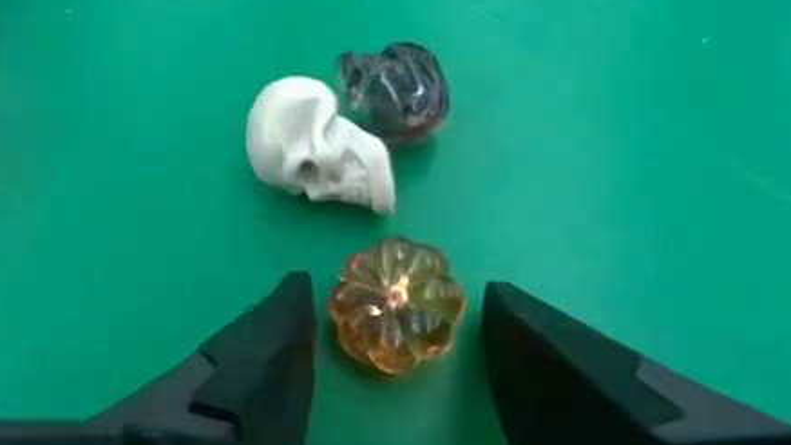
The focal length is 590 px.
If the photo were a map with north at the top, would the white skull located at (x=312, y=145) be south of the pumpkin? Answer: no
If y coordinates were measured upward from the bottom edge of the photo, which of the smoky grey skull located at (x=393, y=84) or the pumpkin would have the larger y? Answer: the smoky grey skull
